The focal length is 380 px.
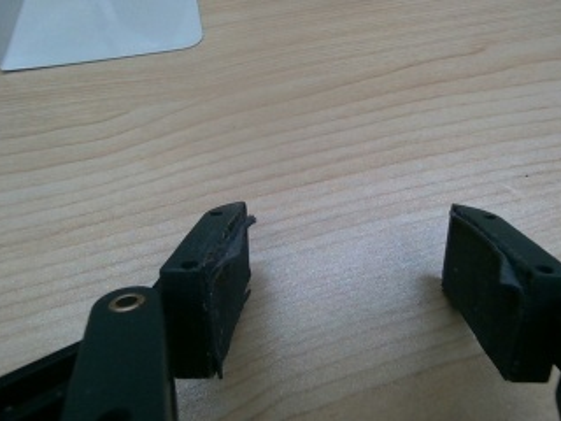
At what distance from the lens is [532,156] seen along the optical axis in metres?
0.129

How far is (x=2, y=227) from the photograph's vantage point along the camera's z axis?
0.410 feet

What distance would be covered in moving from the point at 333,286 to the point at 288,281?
1.3 centimetres

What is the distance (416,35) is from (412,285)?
0.422ft

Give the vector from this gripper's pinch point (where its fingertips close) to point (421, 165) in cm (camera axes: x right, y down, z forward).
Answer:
(3.1, -2.3, 1.8)

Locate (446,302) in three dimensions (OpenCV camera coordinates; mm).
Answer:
(46, 26, 102)

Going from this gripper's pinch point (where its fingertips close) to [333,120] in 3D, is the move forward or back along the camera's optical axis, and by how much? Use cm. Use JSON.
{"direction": "forward", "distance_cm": 3.3}

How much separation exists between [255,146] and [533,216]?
97 millimetres

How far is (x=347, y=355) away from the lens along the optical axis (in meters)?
0.096

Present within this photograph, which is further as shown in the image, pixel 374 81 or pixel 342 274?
pixel 374 81

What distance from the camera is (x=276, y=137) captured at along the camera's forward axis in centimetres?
14.1

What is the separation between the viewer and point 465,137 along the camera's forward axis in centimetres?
13.6

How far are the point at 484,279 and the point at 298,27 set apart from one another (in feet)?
0.507

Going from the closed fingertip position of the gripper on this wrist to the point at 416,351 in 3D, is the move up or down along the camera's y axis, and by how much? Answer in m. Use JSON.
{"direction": "down", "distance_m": 0.029}

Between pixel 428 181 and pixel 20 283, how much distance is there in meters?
0.128

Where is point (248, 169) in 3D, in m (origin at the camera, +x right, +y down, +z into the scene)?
(-0.011, -0.014, 0.133)

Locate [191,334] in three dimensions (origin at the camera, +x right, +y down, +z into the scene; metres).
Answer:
(-0.016, 0.023, 0.071)

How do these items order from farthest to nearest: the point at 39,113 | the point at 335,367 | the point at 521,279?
the point at 39,113 → the point at 335,367 → the point at 521,279

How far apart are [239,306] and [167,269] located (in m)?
0.028

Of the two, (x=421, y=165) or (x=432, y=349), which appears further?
(x=421, y=165)

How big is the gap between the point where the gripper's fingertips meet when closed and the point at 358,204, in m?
0.015

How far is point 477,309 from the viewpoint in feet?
0.244

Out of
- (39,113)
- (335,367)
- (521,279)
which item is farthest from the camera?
(39,113)

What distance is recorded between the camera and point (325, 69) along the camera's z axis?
163 mm

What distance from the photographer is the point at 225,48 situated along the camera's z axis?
0.175 meters

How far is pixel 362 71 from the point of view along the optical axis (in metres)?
0.162

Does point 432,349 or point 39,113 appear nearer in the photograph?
point 432,349
